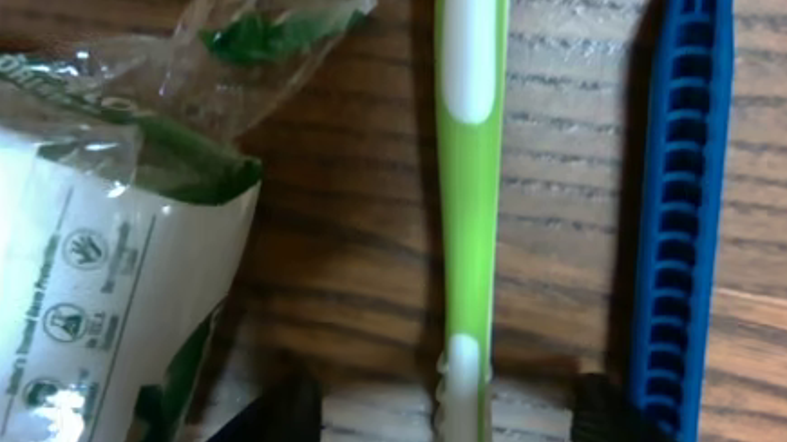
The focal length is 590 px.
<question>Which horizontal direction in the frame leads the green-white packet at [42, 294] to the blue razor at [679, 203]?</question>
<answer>right</answer>
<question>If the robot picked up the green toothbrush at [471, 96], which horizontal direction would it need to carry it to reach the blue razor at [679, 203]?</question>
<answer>right</answer>
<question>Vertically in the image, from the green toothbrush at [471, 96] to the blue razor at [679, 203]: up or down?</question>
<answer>down</answer>
